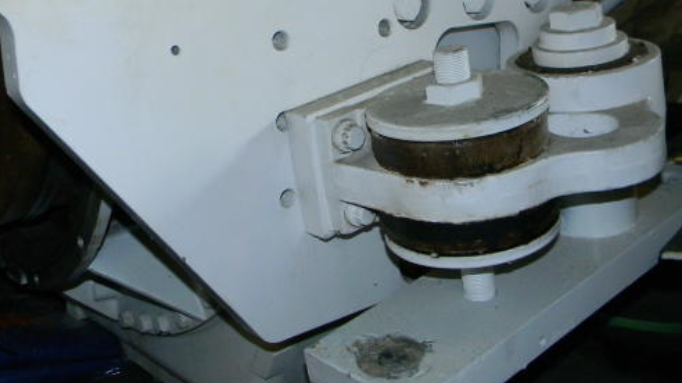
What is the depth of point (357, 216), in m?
0.910
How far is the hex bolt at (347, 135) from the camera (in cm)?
89.2
